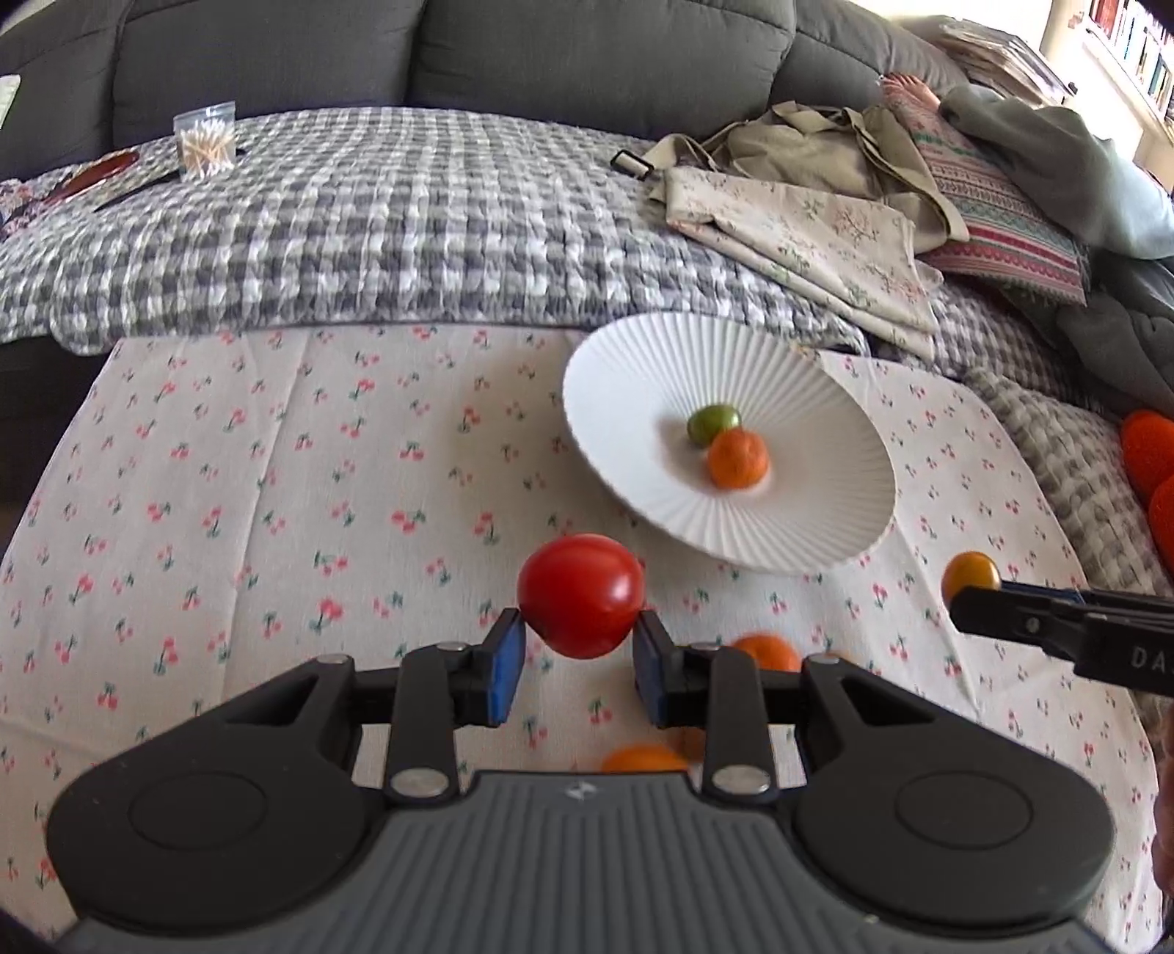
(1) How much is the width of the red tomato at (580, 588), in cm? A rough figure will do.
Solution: The red tomato at (580, 588): about 3cm.
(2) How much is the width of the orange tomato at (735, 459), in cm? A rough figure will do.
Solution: The orange tomato at (735, 459): about 4cm.
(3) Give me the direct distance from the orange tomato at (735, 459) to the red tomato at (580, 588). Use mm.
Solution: It's about 195mm.
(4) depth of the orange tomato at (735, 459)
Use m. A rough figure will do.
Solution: Looks like 0.31m.
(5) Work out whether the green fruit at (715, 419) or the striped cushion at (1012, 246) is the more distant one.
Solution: The striped cushion, by depth.
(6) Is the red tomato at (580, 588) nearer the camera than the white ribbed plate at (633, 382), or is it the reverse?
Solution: I'd say the red tomato.
